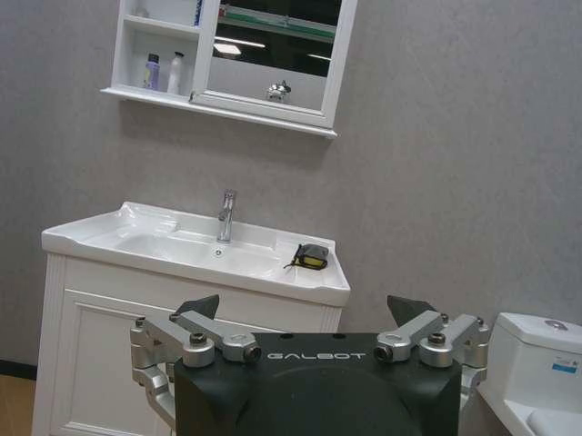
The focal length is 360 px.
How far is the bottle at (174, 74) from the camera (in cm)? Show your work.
Actual size ≈ 14.0 cm
Endpoints: (172, 92), (178, 52)
Apparent size = sqrt((178 - 172)^2 + (92 - 52)^2) = 40 px
Depth = focal length * actual size / apparent size = 360 * 14.0 / 40 = 126.0 cm
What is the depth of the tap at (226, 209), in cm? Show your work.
Actual size ≈ 19.7 cm
Endpoints: (222, 243), (229, 189)
Apparent size = sqrt((229 - 222)^2 + (243 - 189)^2) = 54 px
Depth = focal length * actual size / apparent size = 360 * 19.7 / 54 = 131.3 cm
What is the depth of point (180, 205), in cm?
134.0
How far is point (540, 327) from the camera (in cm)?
124.3
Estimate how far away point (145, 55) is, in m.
1.259
